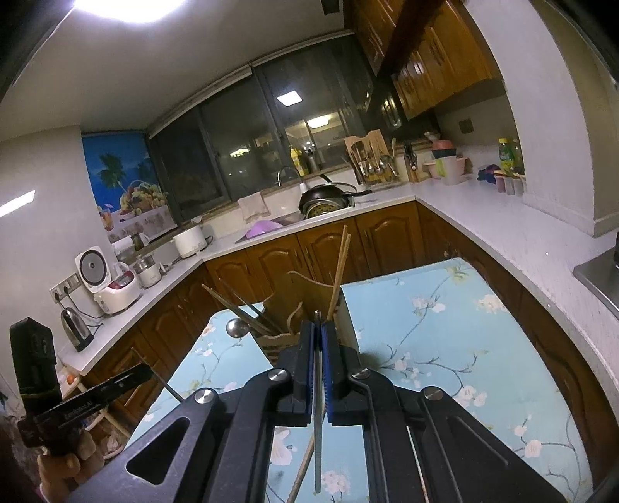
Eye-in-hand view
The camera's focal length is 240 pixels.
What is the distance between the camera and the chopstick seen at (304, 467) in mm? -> Roughly 215 millimetres from the viewpoint.
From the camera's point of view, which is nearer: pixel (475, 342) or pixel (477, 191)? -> Pixel (475, 342), it seems.
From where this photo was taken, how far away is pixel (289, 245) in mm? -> Its depth is about 1296 millimetres.
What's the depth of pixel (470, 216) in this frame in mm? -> Close to 613 millimetres.
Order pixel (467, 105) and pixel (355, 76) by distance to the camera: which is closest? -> Pixel (467, 105) is in front.
